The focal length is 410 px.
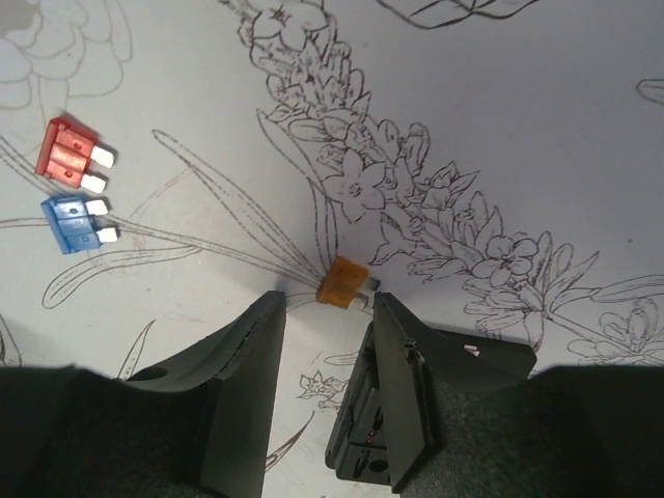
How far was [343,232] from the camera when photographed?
14.1 cm

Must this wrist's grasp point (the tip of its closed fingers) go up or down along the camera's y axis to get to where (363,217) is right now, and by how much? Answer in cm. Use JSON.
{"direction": "up", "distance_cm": 2.9}

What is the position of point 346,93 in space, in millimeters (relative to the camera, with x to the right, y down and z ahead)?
(3, -47, 120)

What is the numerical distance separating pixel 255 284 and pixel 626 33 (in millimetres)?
138

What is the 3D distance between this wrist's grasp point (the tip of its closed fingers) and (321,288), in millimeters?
4

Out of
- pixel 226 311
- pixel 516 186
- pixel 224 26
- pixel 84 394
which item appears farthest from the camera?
pixel 226 311

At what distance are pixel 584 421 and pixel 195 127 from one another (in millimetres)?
122

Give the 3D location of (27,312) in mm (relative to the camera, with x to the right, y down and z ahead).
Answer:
(-117, 23, 153)

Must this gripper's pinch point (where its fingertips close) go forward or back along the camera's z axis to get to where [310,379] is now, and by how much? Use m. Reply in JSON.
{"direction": "forward", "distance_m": 0.023}

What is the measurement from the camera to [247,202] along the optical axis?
0.135m

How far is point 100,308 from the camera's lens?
0.153 meters

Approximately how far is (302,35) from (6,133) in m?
0.095

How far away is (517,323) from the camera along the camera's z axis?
16.1 centimetres

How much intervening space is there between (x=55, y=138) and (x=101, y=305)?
63 mm

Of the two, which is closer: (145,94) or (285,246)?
(145,94)

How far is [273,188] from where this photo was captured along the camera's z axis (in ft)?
0.436

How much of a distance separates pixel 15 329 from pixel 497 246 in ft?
0.607

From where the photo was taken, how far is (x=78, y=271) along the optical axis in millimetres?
145

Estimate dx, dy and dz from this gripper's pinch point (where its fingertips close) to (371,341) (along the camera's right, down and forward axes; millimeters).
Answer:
(20, 17, 8)

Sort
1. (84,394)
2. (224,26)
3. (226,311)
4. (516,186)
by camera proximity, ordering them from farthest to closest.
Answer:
(226,311)
(516,186)
(224,26)
(84,394)

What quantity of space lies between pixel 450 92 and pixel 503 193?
0.126 ft

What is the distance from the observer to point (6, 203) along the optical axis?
13.3 centimetres

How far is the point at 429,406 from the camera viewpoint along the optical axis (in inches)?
2.58

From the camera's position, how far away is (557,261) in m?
0.148

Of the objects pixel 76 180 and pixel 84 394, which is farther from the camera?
pixel 76 180

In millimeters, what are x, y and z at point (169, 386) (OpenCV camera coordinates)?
(-26, 21, 63)
